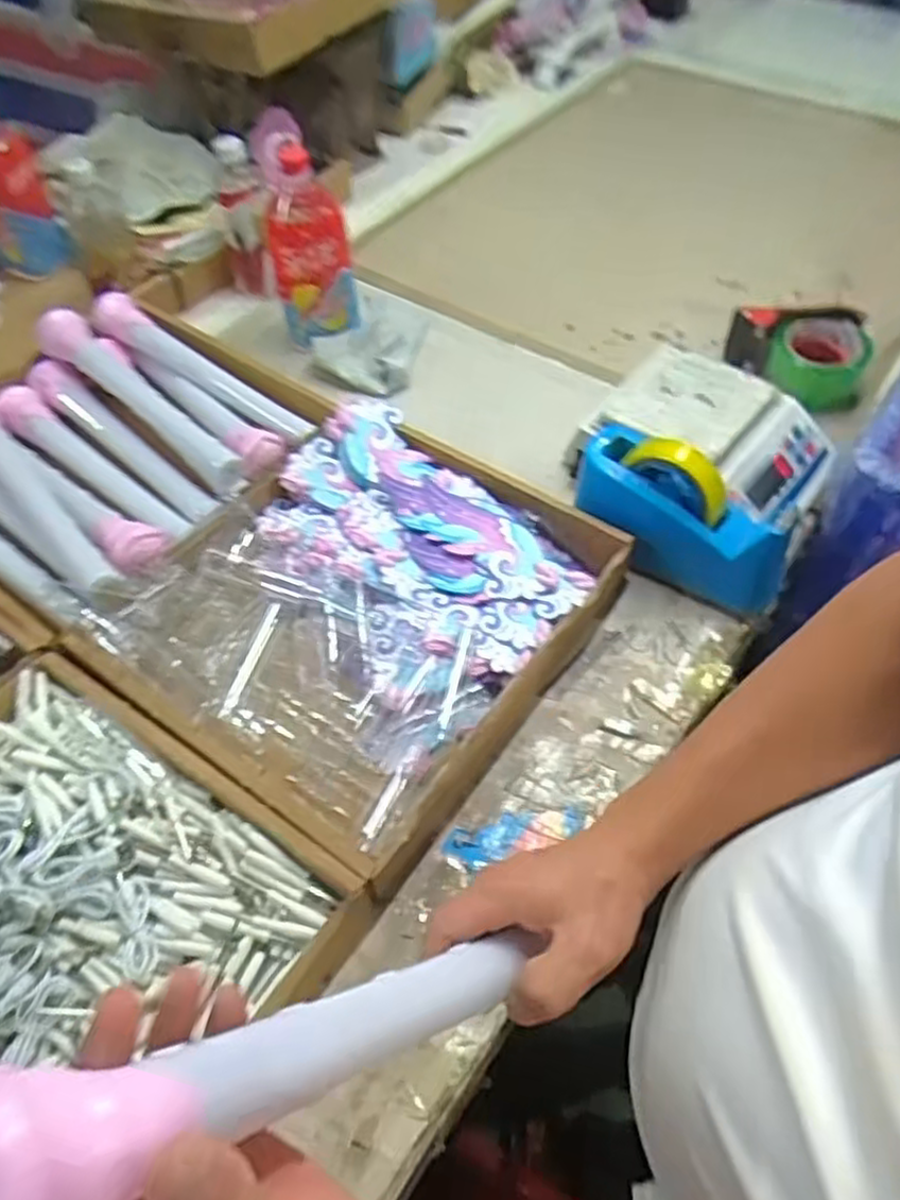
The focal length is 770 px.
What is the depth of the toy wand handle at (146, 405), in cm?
82.2
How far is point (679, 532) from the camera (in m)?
0.671
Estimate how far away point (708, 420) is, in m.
0.771
